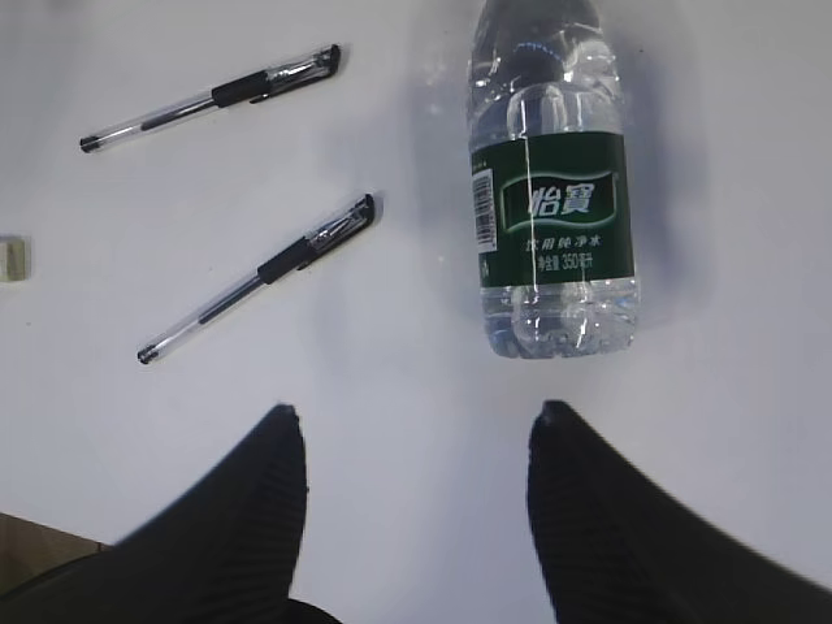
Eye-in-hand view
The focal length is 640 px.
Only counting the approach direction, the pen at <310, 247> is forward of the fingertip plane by 18.9 cm.
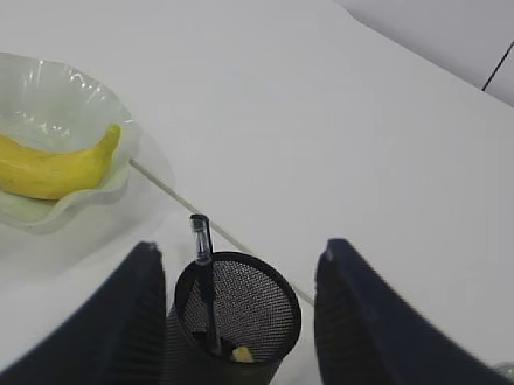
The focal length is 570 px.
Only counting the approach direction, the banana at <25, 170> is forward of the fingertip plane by 34.2 cm.
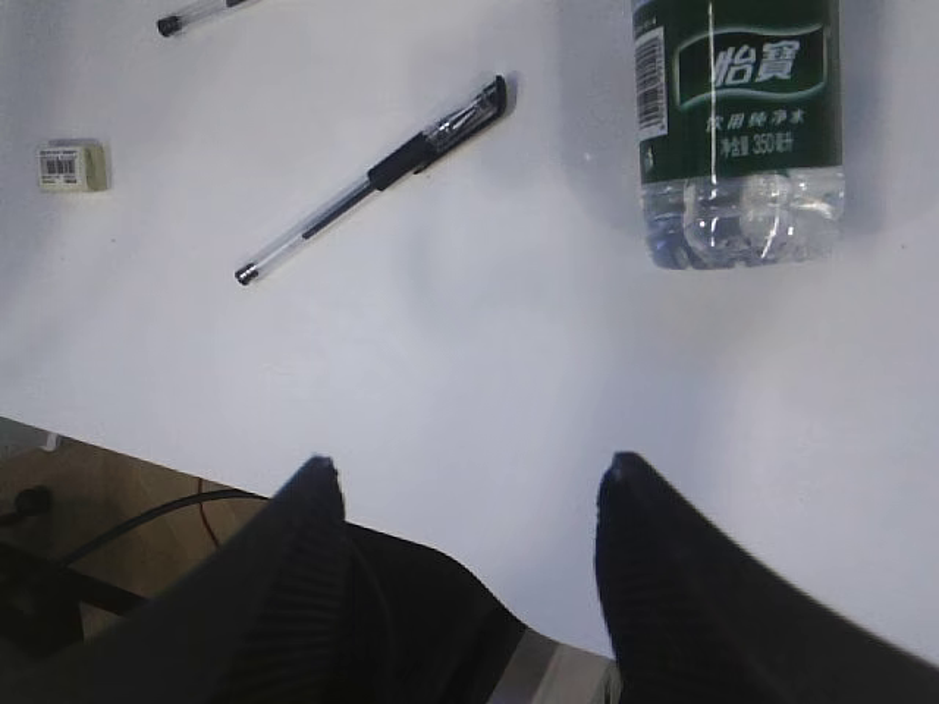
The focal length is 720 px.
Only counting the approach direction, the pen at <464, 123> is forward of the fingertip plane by 19.2 cm.
